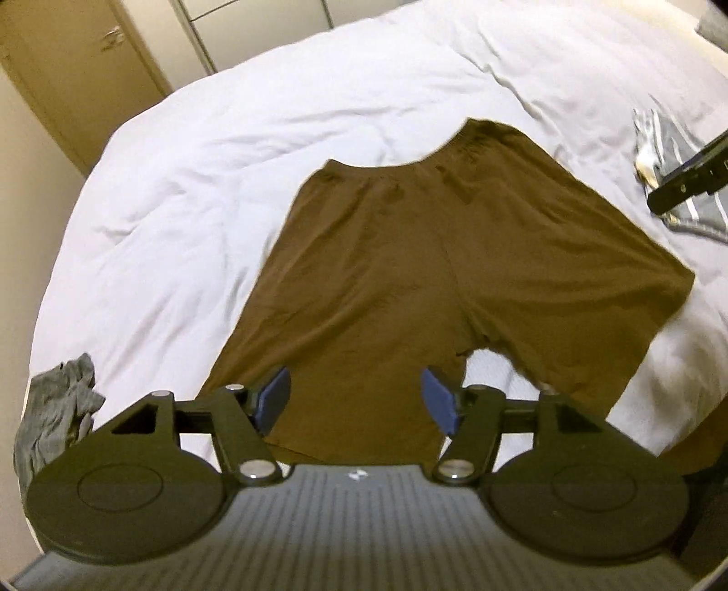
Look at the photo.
Question: The white bed cover located at [191, 218] to the brown shorts located at [437, 273], how far?
Answer: 41.1 cm

Question: i need the depth for the point at [589, 401]
Answer: 25.8 cm

Question: Looking at this photo, what's the depth of the point at [557, 170]?
Answer: 39.5 cm

Question: Check which of the white bed cover located at [191, 218] and the brown shorts located at [437, 273] is farther from the camera.
Answer: the white bed cover

Question: Is the point at [550, 476] nearer than 4 cm to the camera or not? True or false?
Answer: false

Question: Along the viewing direction, how far away is the point at [124, 255]?
Answer: 51.0 cm

Question: Along the viewing direction, how far away is the point at [566, 154]?
Answer: 43.8 cm

Question: Depth reading at the point at [252, 235]?
Answer: 46.7 cm

